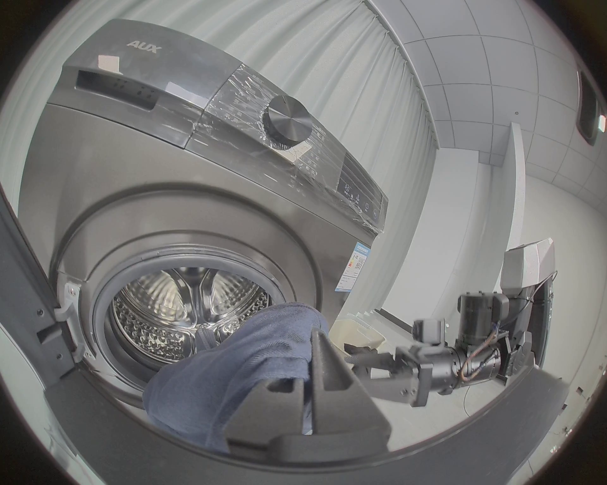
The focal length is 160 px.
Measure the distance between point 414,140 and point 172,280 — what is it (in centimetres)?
230.3

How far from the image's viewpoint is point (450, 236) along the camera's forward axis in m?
1.745

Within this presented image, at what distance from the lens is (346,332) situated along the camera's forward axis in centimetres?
87.3

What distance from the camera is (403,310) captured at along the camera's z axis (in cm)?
196.3

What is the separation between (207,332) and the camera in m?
0.459

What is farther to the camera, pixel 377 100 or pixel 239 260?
pixel 377 100

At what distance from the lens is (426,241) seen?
1946 mm

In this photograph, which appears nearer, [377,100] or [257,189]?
[257,189]

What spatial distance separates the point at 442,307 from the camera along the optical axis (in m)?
1.642

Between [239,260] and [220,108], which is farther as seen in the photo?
[239,260]

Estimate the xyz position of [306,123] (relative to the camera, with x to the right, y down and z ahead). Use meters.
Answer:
(0.005, -0.142, 0.170)

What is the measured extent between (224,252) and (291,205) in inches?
3.95

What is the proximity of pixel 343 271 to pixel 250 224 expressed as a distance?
20.9 cm

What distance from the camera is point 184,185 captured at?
0.135 metres

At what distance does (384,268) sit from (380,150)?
127.8 centimetres

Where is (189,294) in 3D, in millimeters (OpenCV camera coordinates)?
(-347, 162, 430)

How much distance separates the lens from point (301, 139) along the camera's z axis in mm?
167

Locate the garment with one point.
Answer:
[234,373]
